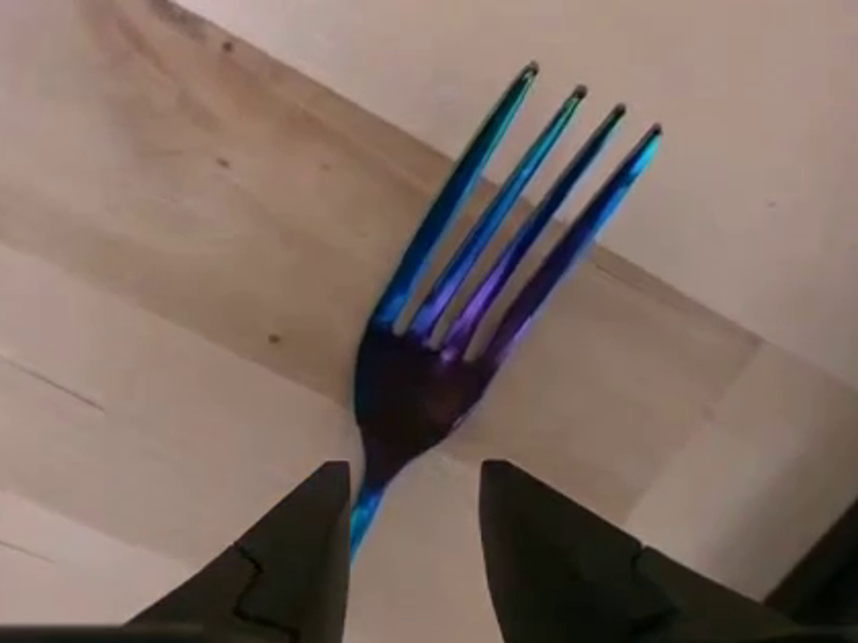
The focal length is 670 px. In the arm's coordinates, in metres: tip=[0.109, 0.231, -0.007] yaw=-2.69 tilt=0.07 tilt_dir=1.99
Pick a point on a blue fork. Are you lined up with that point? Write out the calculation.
Blue fork: at (482, 244)
Spot straight below the gripper: (421, 452)
Offset right in the picture: about 0.008 m
Offset up in the picture: about 0.037 m
Picture right, in the arm's axes = (cos(yaw), sin(yaw)) = (cos(-2.69), sin(-2.69)) = (-0.900, -0.436)
Picture up, in the arm's axes = (-sin(yaw), cos(yaw)) = (0.436, -0.900)
Move = offset right * picture right + offset up * picture up = 0.008 * (-0.900, -0.436) + 0.037 * (0.436, -0.900) = (0.009, -0.037) m
Goal = tip + move = (0.109, 0.231) + (0.009, -0.037) = (0.118, 0.194) m
Distance to move = sqrt(0.009^2 + (-0.037)^2) = 0.038 m
Lined up (within 0.02 m)? 0.038 >= 0.02, so no
